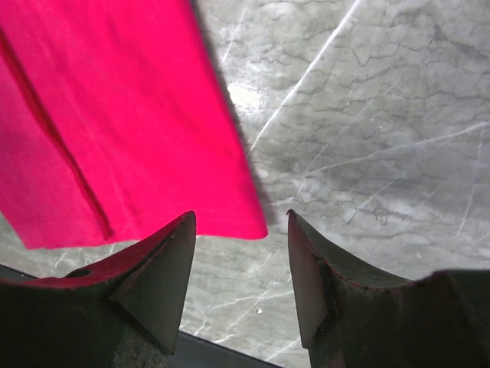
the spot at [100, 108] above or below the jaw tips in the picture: above
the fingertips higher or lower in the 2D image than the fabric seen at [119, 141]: lower
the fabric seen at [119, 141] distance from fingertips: 106 millimeters
